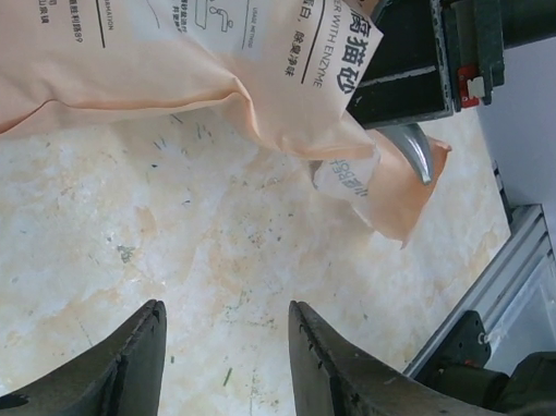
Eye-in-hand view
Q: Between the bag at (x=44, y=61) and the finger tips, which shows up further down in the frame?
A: The finger tips.
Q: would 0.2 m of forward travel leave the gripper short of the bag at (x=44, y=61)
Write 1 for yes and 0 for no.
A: 0
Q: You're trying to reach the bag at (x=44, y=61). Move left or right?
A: Left.
